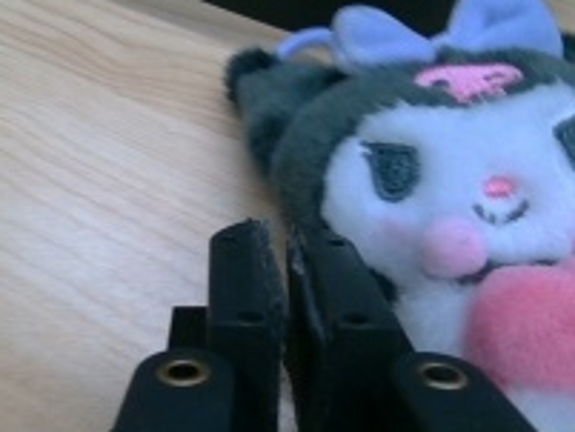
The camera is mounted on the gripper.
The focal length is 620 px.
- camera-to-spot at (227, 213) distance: 15.0 cm.
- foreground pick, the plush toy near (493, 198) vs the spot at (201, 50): The plush toy near (493, 198).
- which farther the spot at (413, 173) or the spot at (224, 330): The spot at (413, 173).
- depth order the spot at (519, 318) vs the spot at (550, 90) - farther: The spot at (550, 90).
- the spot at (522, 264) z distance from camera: 10.1 cm.
